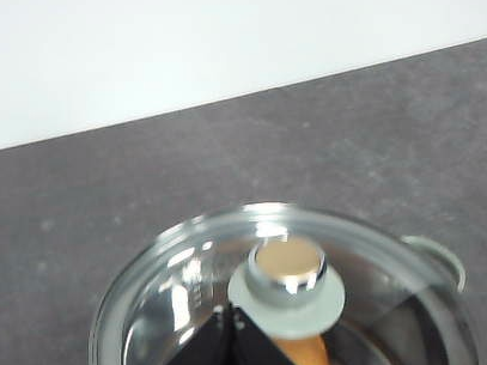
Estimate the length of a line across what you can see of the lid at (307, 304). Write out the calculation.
Real size ≈ 23.7 cm
Edge pixels: (100, 312), (455, 299)
Size in the image = √((455 − 100)² + (312 − 299)²) = 355 px
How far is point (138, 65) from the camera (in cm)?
78.0
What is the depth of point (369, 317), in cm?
42.5
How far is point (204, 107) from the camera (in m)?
0.86
